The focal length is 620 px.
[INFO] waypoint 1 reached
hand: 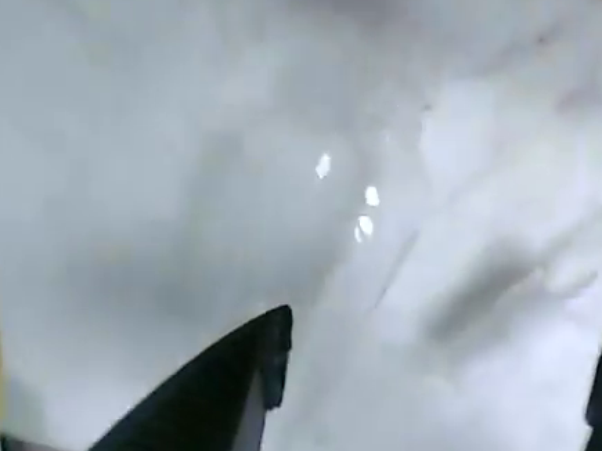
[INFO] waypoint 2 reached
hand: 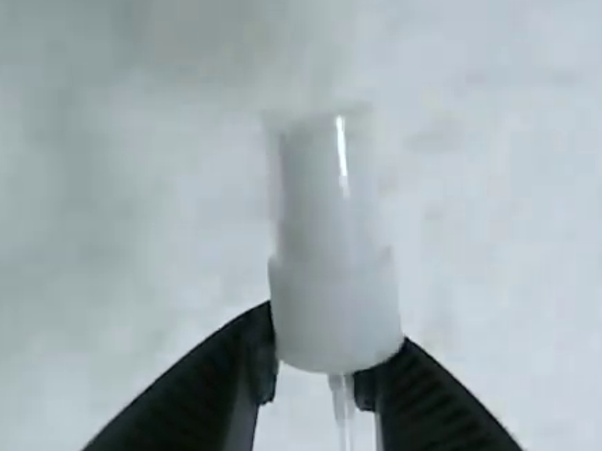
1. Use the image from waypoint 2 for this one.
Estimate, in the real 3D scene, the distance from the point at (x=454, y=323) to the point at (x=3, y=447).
14.8 cm
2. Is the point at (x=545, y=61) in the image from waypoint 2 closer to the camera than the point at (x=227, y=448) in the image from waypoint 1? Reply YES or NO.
NO
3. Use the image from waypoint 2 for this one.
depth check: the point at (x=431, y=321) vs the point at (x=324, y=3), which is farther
the point at (x=431, y=321)
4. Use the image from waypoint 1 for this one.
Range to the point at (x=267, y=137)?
16.7 cm
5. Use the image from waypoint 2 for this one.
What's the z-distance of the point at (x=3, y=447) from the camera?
19.7 cm
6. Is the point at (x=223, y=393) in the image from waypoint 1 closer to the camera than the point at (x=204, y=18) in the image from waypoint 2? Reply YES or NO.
YES
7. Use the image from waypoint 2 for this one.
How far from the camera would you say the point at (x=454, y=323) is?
20.5 cm
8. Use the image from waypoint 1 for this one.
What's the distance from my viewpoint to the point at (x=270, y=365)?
12.5 cm
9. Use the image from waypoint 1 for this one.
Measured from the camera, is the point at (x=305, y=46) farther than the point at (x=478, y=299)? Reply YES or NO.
NO
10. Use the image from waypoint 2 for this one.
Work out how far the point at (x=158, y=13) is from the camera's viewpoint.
17.1 cm
